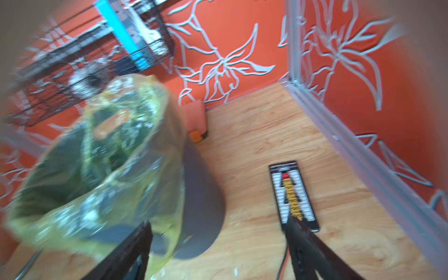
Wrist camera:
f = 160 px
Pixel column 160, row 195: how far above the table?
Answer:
22 cm
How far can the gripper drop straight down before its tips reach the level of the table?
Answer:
28 cm
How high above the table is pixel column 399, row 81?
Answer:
13 cm
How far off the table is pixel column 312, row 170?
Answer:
0 cm
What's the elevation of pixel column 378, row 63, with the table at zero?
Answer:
15 cm
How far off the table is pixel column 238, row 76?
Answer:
7 cm
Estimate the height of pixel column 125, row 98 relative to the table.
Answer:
28 cm
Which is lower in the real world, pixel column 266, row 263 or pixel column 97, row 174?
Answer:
pixel column 266, row 263
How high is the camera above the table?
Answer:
37 cm
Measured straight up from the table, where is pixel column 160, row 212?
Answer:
20 cm
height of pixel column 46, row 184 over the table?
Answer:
26 cm
